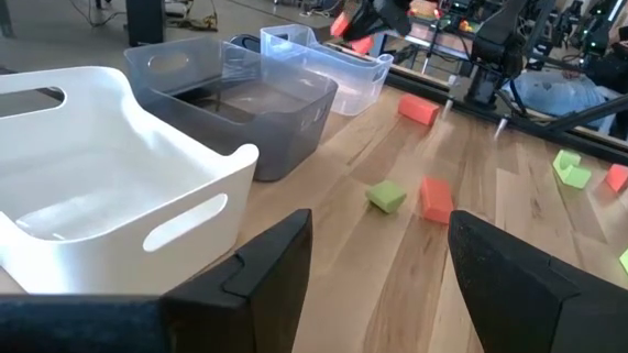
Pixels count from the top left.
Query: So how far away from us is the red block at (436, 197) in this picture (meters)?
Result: approx. 0.389 meters
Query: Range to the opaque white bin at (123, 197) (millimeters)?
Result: approx. 297 millimeters
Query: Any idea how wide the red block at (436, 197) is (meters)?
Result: approx. 0.034 meters
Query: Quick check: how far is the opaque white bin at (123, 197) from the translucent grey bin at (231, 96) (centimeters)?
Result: approx. 24.6 centimeters
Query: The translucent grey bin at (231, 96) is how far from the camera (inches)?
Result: approx. 20.0 inches
